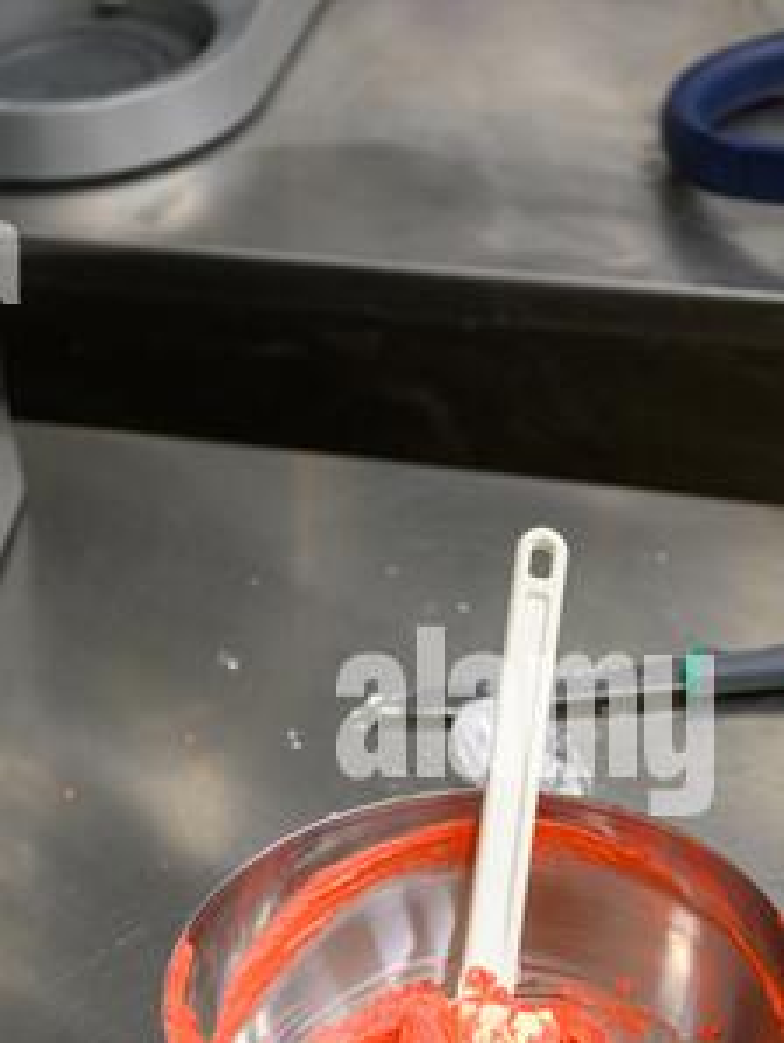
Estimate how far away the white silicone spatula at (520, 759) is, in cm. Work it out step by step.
Endpoints: (546, 527), (488, 975)
Actual span ≈ 17.4 cm
Apparent span = √((546 − 488)² + (975 − 527)²) = 452 px
Focal length ≈ 2650 px
Distance from the camera = focal length × actual span ÷ apparent span = 2650 × 17.4 ÷ 452 = 102.0 cm
